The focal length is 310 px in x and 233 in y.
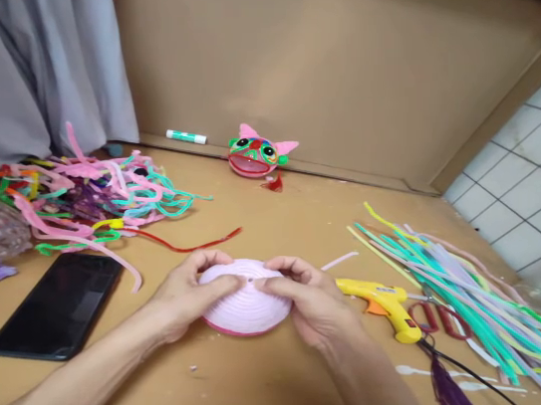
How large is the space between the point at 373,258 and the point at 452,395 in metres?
0.26

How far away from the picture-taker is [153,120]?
76.6 cm

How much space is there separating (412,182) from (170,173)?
0.60 m

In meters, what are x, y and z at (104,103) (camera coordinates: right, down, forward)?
(-0.287, -0.220, 0.553)

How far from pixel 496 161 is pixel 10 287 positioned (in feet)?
3.04

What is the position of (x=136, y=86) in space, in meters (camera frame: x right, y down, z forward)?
(-0.307, -0.338, 0.747)

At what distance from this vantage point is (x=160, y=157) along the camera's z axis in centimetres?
71.6

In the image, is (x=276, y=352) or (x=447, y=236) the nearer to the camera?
(x=276, y=352)

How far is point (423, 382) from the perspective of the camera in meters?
0.33

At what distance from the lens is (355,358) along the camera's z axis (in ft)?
0.76

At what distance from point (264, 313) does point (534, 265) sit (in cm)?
55.8

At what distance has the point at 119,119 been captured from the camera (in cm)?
57.4

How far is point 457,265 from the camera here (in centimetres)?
52.8

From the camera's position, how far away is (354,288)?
0.42m

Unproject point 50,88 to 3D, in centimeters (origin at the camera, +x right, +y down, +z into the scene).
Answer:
(-28.7, -19.3, 41.3)

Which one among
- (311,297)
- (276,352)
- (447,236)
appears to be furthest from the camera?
(447,236)

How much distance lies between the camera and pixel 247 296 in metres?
0.27

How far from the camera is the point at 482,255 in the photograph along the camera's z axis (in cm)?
66.0

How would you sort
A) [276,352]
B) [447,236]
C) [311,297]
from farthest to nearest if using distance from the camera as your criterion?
[447,236]
[276,352]
[311,297]

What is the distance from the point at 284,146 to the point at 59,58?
40.9 cm

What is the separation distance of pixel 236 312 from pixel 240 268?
57 millimetres
